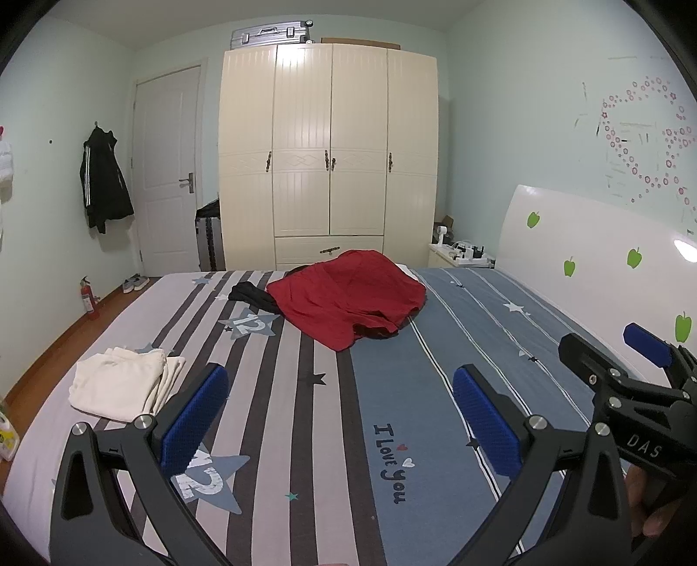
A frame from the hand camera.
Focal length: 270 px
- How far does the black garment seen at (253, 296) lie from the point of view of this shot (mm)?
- around 982 mm
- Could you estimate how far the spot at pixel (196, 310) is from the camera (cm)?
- around 91.5 cm
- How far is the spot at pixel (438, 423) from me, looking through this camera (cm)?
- around 50.4 cm
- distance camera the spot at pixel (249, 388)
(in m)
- around 0.594 m
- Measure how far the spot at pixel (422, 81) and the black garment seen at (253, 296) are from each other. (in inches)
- around 73.3 in
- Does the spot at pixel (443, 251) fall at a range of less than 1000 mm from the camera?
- no
